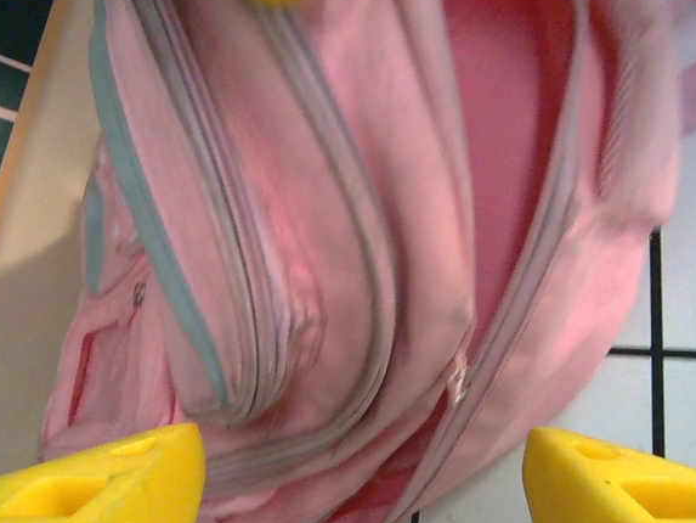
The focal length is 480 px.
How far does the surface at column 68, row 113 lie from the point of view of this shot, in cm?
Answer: 53.4
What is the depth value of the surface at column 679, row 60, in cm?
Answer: 20.4
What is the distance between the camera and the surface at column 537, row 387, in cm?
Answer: 18.1
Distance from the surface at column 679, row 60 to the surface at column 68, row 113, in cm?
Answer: 56.3
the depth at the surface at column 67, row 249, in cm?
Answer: 52.1
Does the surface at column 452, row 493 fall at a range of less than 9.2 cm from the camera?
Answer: nope
